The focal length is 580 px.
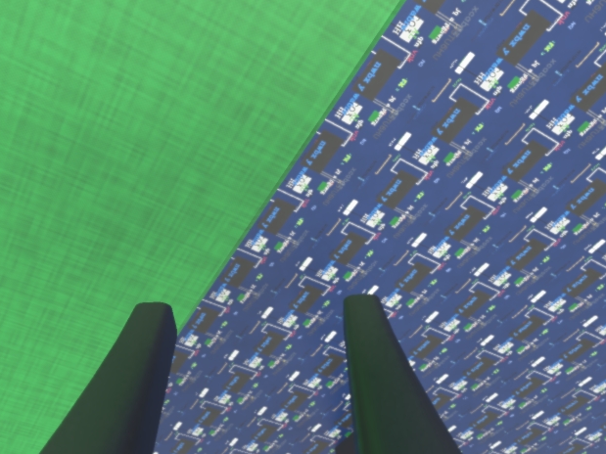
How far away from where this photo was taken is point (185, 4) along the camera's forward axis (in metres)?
0.140

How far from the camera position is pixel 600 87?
2.891ft

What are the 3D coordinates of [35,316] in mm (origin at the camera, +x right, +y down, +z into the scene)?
(-95, 32, 205)

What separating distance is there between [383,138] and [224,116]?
2.582ft

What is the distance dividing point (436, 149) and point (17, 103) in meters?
0.843

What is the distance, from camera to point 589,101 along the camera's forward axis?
895mm

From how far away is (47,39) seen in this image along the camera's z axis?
0.144 metres

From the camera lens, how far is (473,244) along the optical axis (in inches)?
42.08

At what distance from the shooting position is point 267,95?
155mm

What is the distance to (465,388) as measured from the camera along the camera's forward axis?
1346 millimetres

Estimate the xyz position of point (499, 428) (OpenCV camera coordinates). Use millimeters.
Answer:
(495, 505, 1452)

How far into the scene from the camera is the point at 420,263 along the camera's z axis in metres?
1.095

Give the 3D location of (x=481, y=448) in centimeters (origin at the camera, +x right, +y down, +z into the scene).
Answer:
(46.5, 57.9, 150.9)

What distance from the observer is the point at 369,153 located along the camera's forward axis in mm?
939
